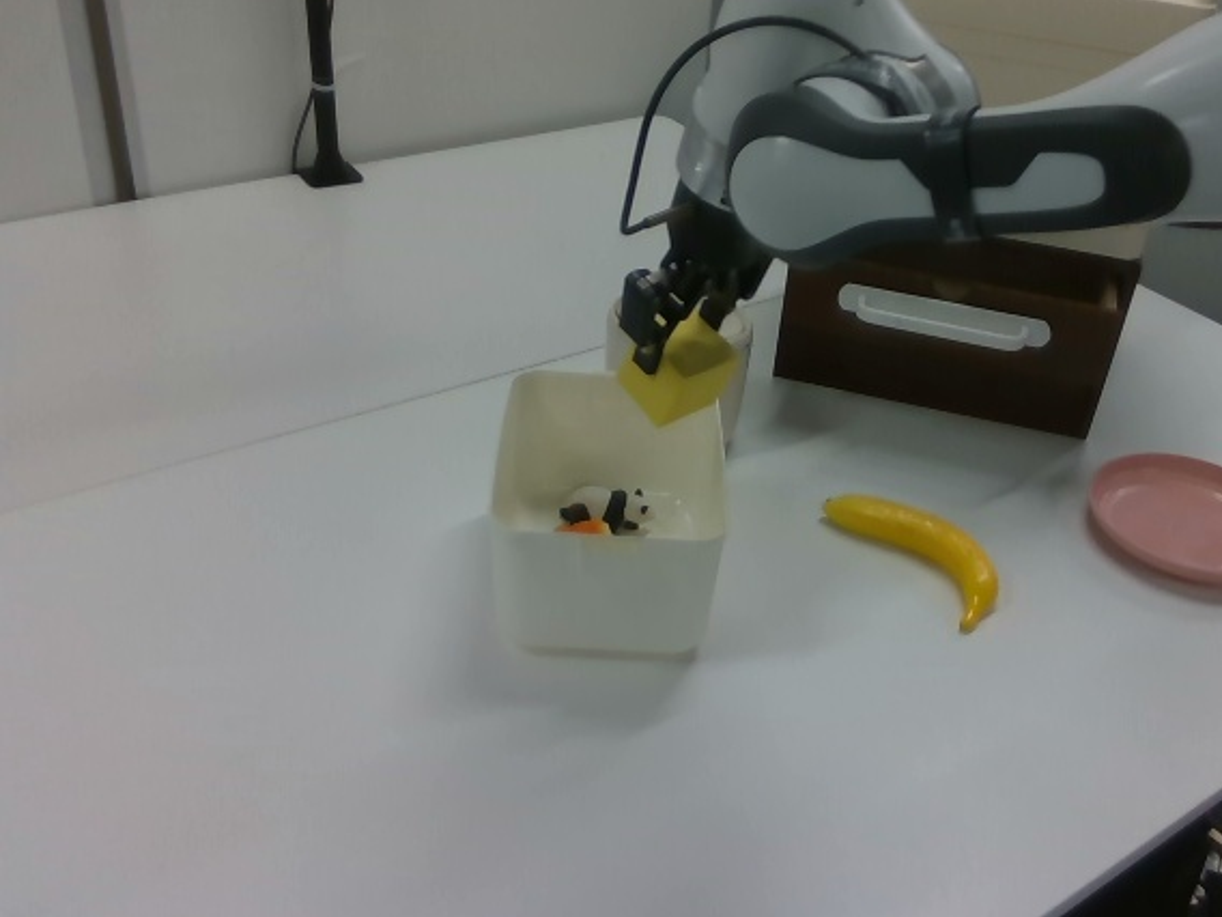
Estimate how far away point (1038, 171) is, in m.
0.647
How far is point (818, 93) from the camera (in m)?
0.720
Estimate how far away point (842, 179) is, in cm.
69.9
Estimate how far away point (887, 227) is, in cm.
70.6
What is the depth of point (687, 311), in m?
0.959
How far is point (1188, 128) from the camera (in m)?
0.617
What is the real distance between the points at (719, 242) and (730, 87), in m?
0.119
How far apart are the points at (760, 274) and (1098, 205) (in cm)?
39.5
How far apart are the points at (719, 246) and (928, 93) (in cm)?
20.0
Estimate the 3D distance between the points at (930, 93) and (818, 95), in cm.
8.0
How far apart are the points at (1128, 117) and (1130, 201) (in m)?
0.040
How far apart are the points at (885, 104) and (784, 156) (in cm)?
7.1
